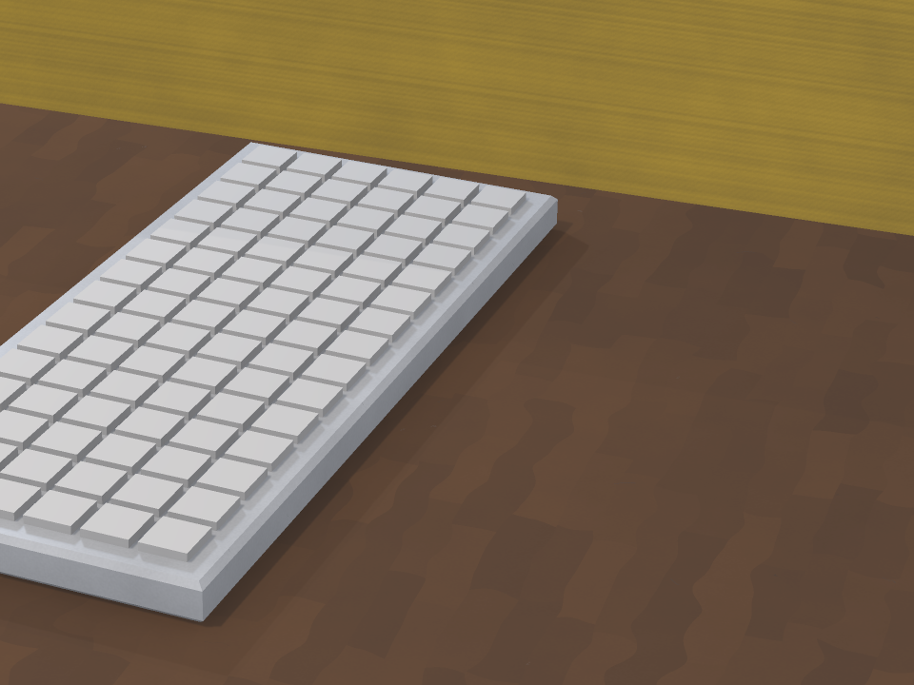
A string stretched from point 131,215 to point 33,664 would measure 30.4 cm.
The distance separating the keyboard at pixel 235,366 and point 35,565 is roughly 12.0 cm.
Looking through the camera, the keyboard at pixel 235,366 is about 85.9 cm away.
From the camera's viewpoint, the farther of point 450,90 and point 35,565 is point 450,90.
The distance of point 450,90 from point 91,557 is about 59.0 cm.
